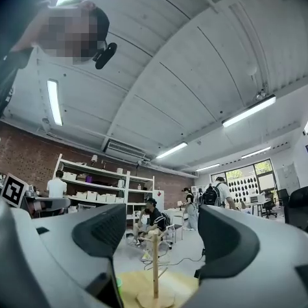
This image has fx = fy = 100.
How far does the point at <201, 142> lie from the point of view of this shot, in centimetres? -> Around 309.4 cm.
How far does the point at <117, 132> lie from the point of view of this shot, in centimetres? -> Around 282.7 cm.
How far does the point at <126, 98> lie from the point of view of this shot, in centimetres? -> Around 160.5 cm.
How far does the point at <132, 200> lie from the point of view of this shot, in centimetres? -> Around 350.8 cm.
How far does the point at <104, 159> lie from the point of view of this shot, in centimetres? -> Around 344.4 cm.
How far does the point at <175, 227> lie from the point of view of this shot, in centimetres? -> Around 221.5 cm.
